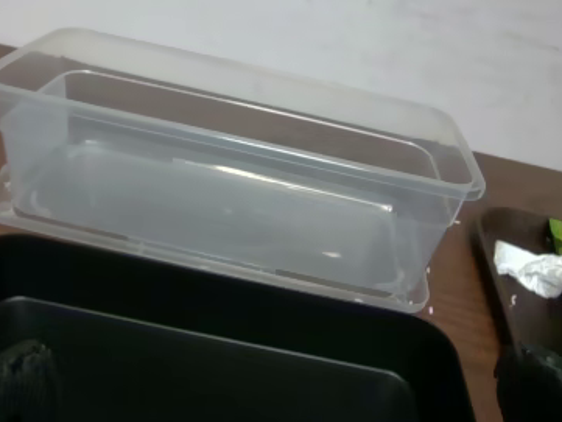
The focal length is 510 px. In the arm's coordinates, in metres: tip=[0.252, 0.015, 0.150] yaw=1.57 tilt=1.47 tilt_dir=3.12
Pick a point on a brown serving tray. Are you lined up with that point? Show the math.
Brown serving tray: pixel (533, 321)
Going straight down, the gripper lands: below the image
Offset right in the image ≈ 0.225 m
Offset up in the image ≈ 0.201 m
Image right, in the arm's axes = (cos(yaw), sin(yaw)) = (cos(1.57), sin(1.57)) = (0.001, 1.000)
Image up, in the arm's axes = (-sin(yaw), cos(yaw)) = (-1.000, 0.001)
Move = offset right × image right + offset up × image up = 0.225 × (0.001, 1.000) + 0.201 × (-1.000, 0.001) = (-0.201, 0.225) m
Goal = tip + move = (0.252, 0.015) + (-0.201, 0.225) = (0.051, 0.240) m
Distance to move = √((-0.201)² + 0.225²) = 0.302 m
Lined up (within 0.02 m)? 0.302 ≥ 0.02, so no
